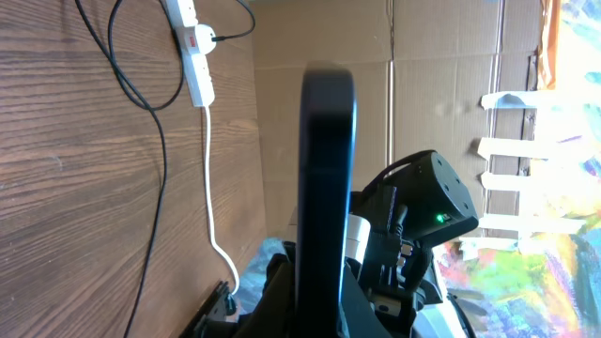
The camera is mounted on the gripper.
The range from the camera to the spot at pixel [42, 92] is 12 inches.
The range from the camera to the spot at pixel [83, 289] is 14 inches.
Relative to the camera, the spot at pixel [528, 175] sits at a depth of 38 inches.
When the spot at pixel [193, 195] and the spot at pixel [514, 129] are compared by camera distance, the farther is the spot at pixel [514, 129].
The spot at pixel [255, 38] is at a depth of 39 inches.
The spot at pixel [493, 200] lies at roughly 39 inches from the camera.
